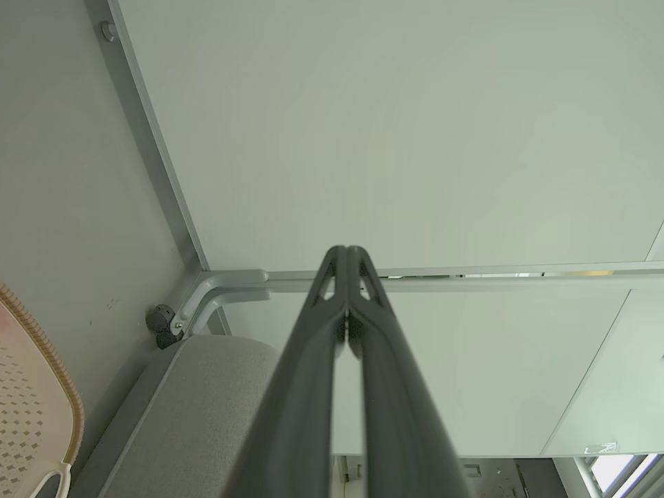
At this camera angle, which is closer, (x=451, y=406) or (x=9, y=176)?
(x=9, y=176)

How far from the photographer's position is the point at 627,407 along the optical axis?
1149 mm

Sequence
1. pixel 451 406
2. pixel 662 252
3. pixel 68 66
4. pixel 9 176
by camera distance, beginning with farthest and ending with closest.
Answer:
pixel 451 406 → pixel 662 252 → pixel 68 66 → pixel 9 176

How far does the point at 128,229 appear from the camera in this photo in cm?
72.6

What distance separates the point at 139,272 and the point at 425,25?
2.517ft

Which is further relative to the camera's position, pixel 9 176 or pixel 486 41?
pixel 486 41

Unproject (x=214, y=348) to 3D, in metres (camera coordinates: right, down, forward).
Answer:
(-0.247, 0.209, 0.722)

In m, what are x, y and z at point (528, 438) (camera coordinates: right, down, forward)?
(0.760, 0.737, 1.294)

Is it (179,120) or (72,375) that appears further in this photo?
(179,120)

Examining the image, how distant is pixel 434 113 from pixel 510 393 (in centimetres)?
98.8

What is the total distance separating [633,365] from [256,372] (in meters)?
1.161

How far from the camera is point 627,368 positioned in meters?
1.036

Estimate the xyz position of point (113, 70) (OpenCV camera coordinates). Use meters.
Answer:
(-0.451, -0.370, 0.676)

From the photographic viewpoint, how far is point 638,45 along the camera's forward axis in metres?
0.554

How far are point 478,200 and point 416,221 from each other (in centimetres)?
14.7

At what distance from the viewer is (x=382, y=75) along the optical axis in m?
0.620

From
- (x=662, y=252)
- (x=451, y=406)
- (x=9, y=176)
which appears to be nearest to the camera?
(x=9, y=176)

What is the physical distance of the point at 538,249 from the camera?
0.825 metres

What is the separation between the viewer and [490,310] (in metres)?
0.944

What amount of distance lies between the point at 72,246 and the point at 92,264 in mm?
55

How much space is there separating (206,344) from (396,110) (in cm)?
62.6

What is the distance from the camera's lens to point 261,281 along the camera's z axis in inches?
36.37

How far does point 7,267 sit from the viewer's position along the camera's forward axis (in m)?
0.474
